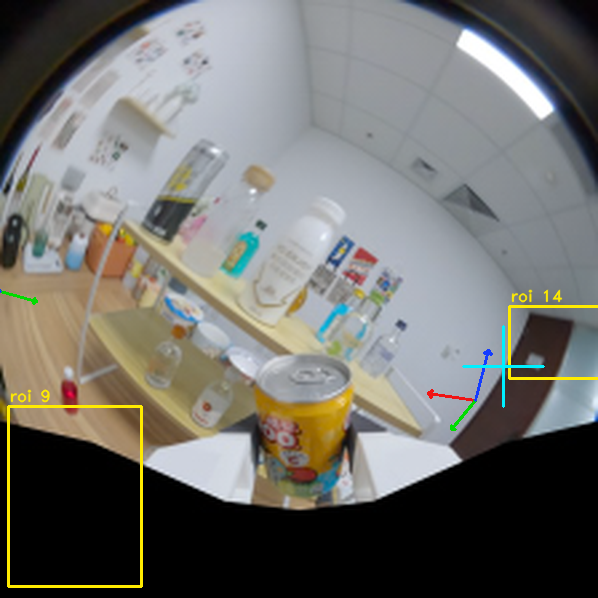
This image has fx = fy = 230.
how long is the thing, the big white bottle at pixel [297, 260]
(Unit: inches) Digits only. 5.6
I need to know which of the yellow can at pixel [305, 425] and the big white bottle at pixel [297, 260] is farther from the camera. big white bottle
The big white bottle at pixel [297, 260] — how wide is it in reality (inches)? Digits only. 1.7
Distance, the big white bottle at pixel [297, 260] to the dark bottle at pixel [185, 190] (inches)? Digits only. 6.6
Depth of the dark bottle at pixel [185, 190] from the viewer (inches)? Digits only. 9.4
